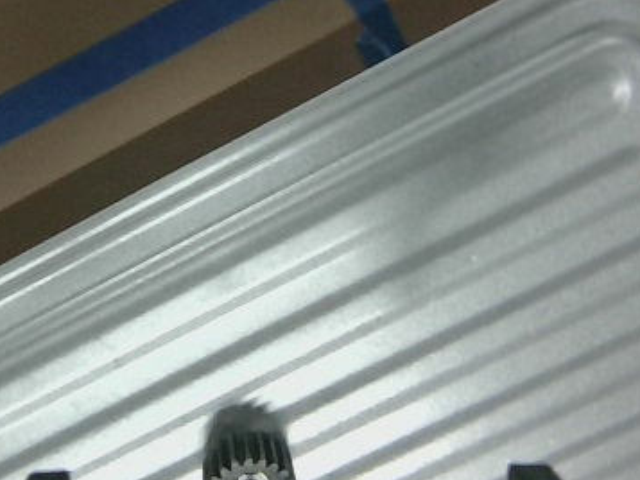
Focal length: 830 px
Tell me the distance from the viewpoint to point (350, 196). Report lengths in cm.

around 18.8 cm

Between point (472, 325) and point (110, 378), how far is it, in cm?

around 8.5 cm

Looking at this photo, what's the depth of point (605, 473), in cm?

around 21.3 cm

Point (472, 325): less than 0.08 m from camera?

no

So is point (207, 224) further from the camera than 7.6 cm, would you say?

yes

